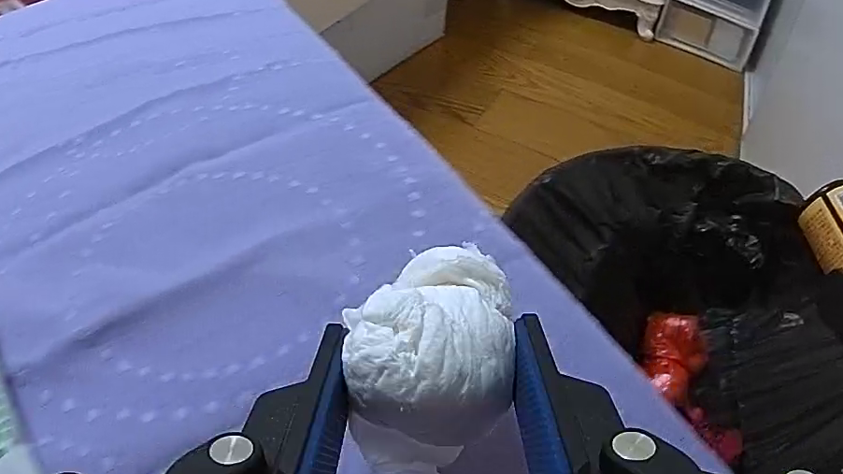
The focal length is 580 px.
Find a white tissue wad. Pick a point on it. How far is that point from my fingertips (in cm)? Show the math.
Where the fingertips would meet: pixel (429, 347), depth ≈ 13.1 cm
White tissue wad: pixel (430, 348), depth ≈ 9.8 cm
Forward = object depth - fingertip depth = 9.8 - 13.1 = -3.3 cm
Right of the fingertips ≈ 0.0 cm
Down from the fingertips ≈ -0.8 cm
Total distance = √(forward² + right² + down²) = √((-3.3)² + 0.0² + (-0.8)²) = 3.4 cm
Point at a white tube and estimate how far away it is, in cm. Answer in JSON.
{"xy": [9, 466], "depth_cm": 10.9}
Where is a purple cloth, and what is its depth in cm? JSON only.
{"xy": [180, 179], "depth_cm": 20.4}
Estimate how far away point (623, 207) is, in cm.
35.1
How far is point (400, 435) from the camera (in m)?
0.101
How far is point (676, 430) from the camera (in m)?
0.146
